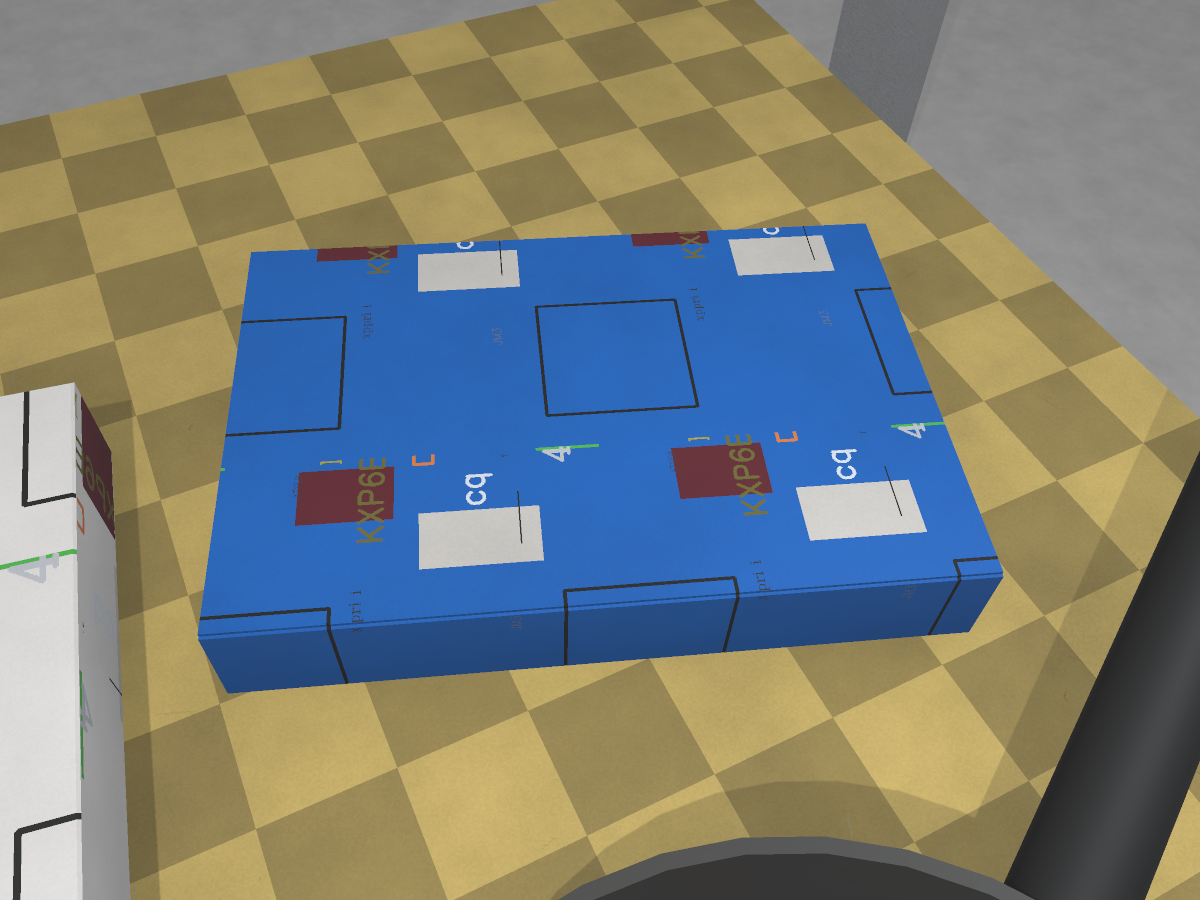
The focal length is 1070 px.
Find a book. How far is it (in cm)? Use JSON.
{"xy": [579, 459], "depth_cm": 31.9}
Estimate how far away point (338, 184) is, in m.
0.447
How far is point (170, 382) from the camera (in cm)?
37.6
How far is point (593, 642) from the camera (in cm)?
30.4
